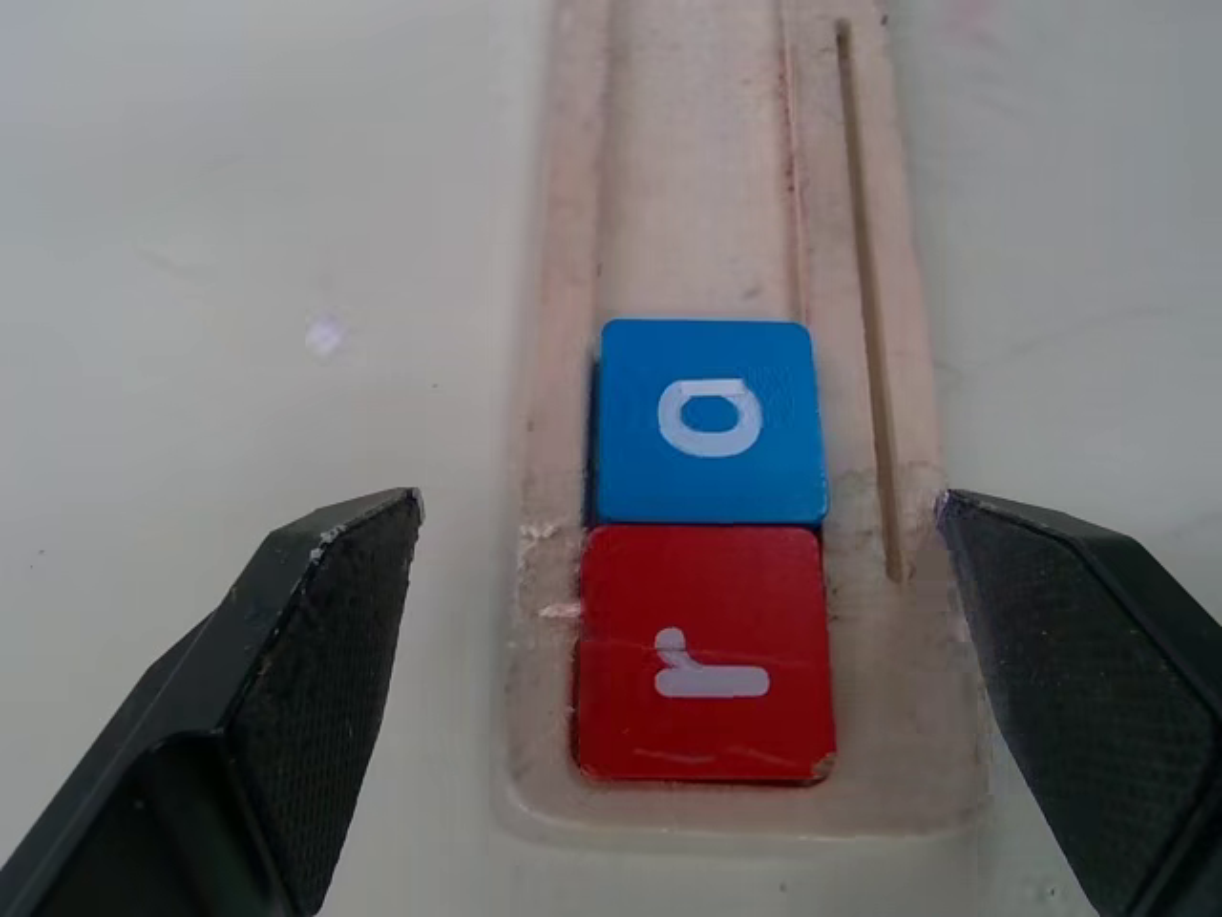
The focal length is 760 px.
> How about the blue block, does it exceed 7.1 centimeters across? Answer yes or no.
No.
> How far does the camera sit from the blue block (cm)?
Approximately 10.2 centimeters.
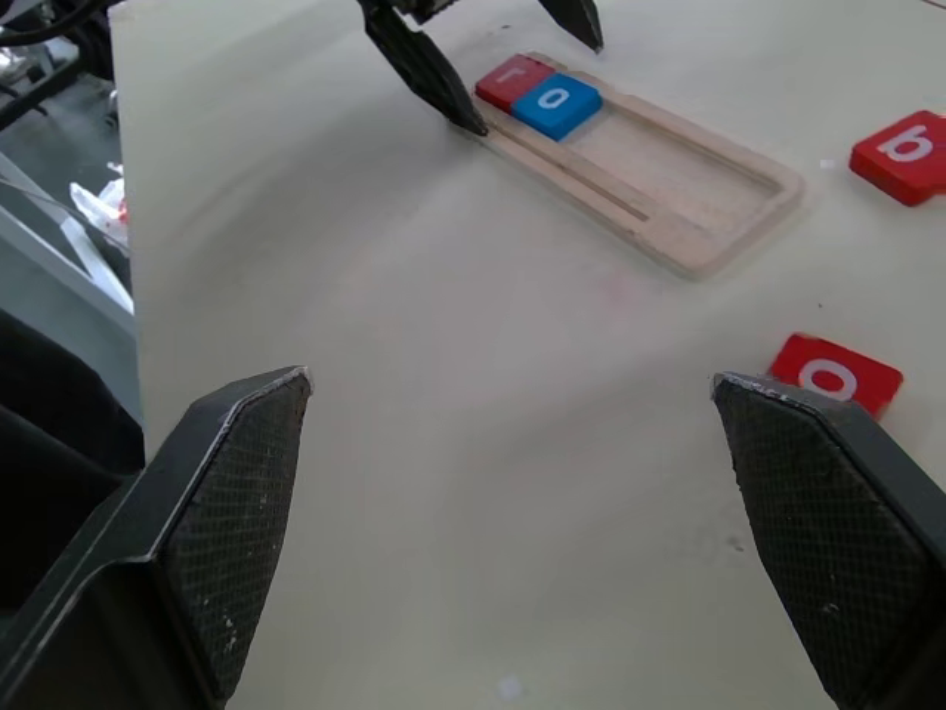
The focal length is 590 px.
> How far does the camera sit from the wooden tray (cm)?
Approximately 22.3 centimeters.
